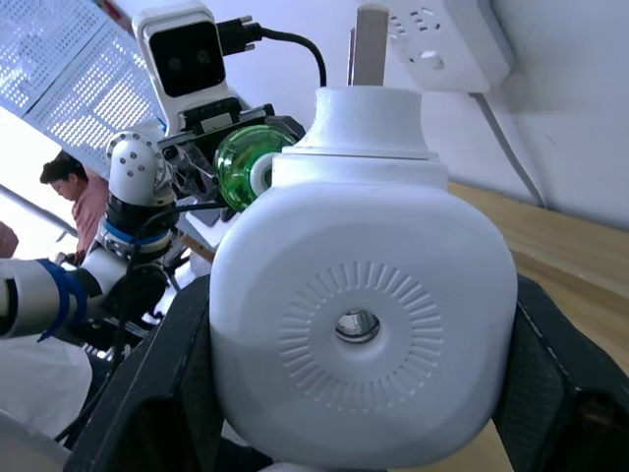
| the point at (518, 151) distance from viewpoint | 36.1 cm |
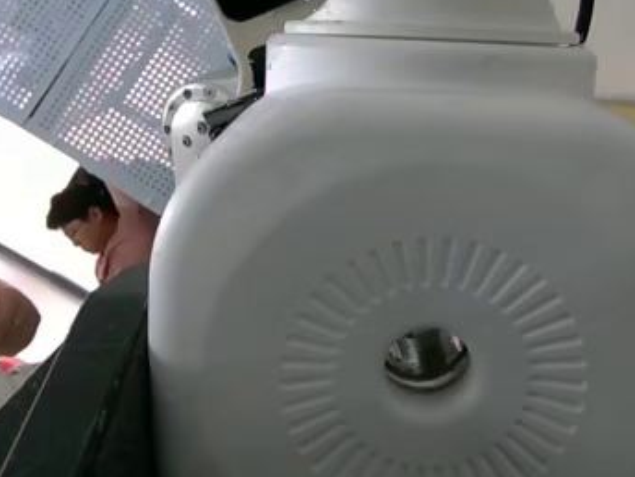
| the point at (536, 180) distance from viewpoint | 6.6 cm |
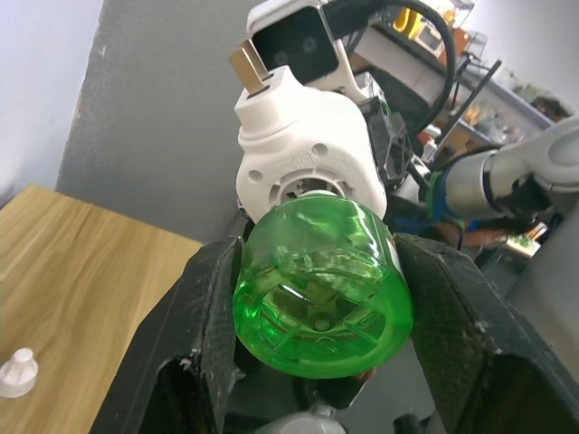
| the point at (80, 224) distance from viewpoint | 48.6 cm |
